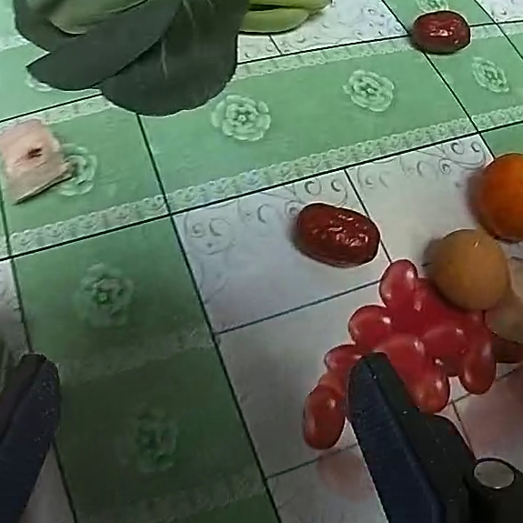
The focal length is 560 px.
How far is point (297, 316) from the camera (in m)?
0.18
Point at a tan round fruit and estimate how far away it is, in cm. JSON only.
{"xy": [465, 263], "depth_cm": 16.8}
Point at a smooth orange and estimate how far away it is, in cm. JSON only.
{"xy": [515, 193], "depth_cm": 17.8}
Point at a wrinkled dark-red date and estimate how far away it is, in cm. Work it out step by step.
Position in the image: (333, 234)
Edges: (295, 227), (378, 245)
Size in pixels = √((378 − 295)² + (245 − 227)²) = 85 px
Real size ≈ 2.9 cm
Depth = focal length × real size ÷ size in pixels = 560 × 2.9 ÷ 85 = 19.1 cm
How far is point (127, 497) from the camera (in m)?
0.15
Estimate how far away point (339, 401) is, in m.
0.17
